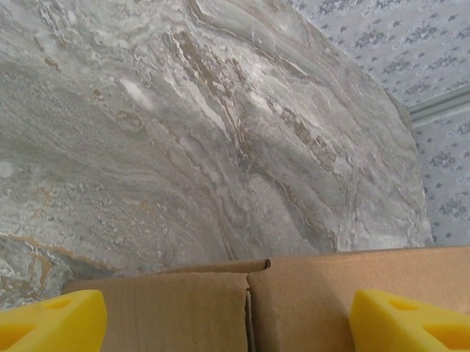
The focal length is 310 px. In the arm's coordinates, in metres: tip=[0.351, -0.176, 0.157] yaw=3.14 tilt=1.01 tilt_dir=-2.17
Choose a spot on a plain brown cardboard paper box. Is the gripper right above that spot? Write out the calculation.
Plain brown cardboard paper box: pixel (177, 325)
Spot straight below the gripper: (227, 307)
Gap right in the picture ≈ -0.008 m
Gap up in the picture ≈ -0.005 m
Picture right, in the arm's axes = (cos(yaw), sin(yaw)) = (cos(3.14), sin(3.14)) = (-1.000, 0.002)
Picture up, in the arm's axes = (-sin(yaw), cos(yaw)) = (-0.002, -1.000)
Move = gap right × picture right + gap up × picture up = -0.008 × (-1.000, 0.002) + (-0.005) × (-0.002, -1.000) = (0.008, 0.005) m
Target = tip + move = (0.351, -0.176) + (0.008, 0.005) = (0.359, -0.171) m
Length of the move = √(0.008² + 0.005²) = 0.009 m
Lined up (within 0.02 m)? 0.009 < 0.02, so yes
